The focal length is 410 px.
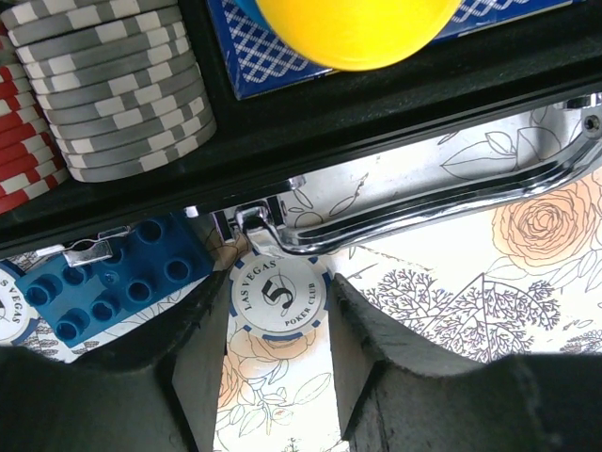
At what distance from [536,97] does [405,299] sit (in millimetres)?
85

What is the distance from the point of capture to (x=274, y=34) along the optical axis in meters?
0.093

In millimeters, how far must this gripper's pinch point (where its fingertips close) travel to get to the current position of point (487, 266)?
79

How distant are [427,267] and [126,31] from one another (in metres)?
0.123

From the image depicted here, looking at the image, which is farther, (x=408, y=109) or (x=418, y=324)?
(x=418, y=324)

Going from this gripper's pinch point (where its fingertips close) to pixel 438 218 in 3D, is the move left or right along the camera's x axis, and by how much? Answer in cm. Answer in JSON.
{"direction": "right", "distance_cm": 5.6}

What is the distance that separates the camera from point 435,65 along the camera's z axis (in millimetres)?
97

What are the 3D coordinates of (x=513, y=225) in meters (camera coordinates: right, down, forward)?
(0.077, 0.000, 0.149)

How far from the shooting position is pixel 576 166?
5.03 inches

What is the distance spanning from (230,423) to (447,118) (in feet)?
0.482

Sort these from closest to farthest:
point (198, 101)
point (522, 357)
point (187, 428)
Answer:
1. point (522, 357)
2. point (187, 428)
3. point (198, 101)

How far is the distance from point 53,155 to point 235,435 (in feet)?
0.443

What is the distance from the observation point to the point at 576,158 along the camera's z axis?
0.126 m

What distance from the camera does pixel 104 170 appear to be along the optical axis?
9.0cm

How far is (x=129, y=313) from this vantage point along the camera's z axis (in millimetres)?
142

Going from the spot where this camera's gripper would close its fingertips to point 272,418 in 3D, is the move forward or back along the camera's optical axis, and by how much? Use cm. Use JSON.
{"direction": "forward", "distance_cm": 2.2}

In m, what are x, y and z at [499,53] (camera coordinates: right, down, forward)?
(0.046, -0.040, 0.096)

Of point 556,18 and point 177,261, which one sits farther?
point 177,261

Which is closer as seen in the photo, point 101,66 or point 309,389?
point 101,66

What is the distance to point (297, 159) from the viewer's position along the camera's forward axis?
102mm

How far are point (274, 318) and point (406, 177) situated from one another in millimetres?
71

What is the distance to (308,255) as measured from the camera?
0.465ft

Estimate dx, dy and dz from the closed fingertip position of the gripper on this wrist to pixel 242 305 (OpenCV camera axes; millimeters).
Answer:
(-13, 10, 3)

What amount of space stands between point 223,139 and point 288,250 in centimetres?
4.9

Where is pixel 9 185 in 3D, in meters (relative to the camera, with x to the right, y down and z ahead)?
(-0.070, -0.010, 0.094)

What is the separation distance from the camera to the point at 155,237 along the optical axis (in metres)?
0.131

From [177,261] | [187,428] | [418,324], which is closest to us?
[187,428]
